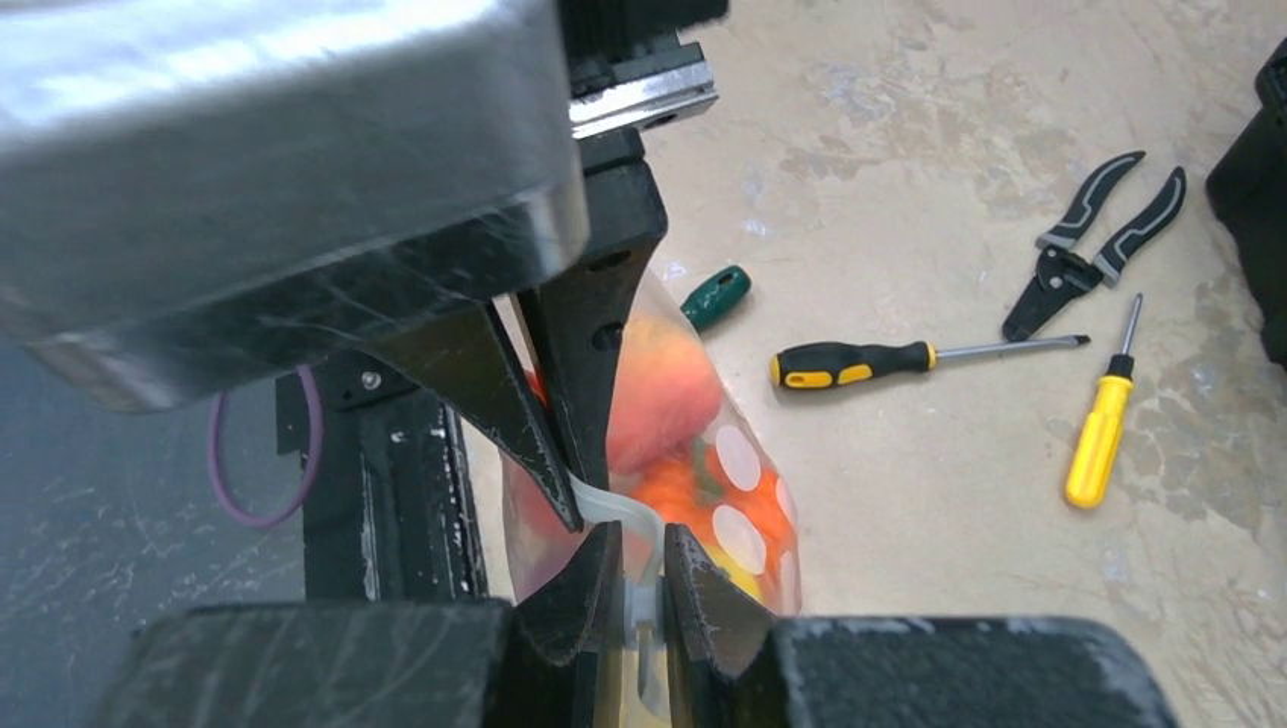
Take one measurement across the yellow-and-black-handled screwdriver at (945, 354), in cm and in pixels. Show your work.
True size: about 20.1 cm
Edges: (771, 370), (1085, 343)
Size in pixels = sqrt((1085 - 771)^2 + (370 - 343)^2) = 315 px
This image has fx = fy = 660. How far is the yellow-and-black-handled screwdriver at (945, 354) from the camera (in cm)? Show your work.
Distance from the camera = focal length * true size / size in pixels = 660 * 20.1 / 315 = 42.1 cm
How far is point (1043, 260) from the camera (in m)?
0.43
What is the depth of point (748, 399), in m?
0.44
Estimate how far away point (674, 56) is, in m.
0.11
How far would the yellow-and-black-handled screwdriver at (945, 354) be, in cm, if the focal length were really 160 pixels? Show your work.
Distance from the camera = focal length * true size / size in pixels = 160 * 20.1 / 315 = 10.2 cm
